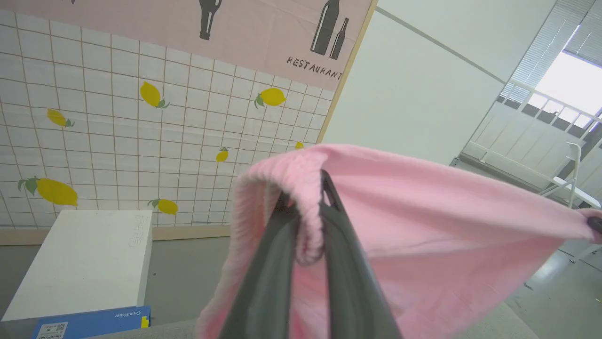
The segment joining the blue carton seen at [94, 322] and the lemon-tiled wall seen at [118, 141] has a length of 381mm.
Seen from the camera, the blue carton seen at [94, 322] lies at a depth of 413mm.
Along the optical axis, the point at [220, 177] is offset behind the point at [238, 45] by 178mm.
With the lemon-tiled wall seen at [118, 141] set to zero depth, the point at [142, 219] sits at 104mm.
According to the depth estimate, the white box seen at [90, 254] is 526mm from the camera.
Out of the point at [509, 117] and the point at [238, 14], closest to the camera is the point at [238, 14].
